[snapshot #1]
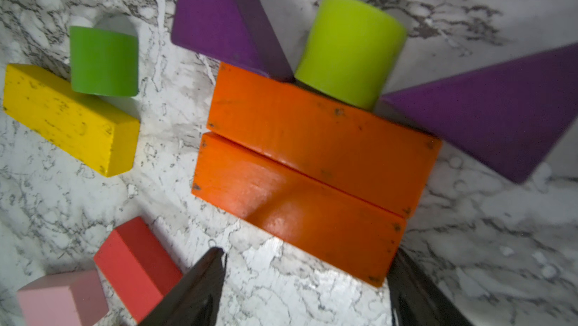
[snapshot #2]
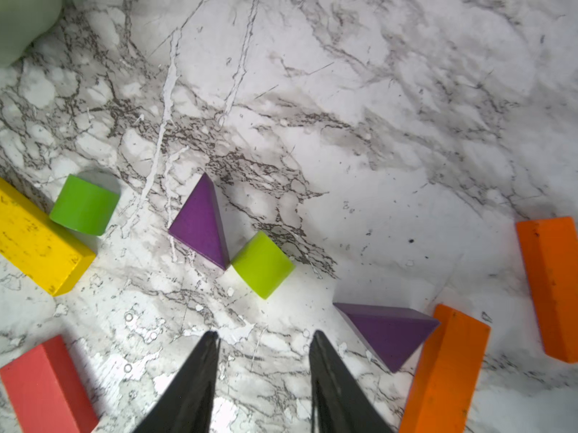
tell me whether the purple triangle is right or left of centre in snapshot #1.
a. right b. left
a
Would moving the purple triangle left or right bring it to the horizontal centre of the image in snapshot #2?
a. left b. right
a
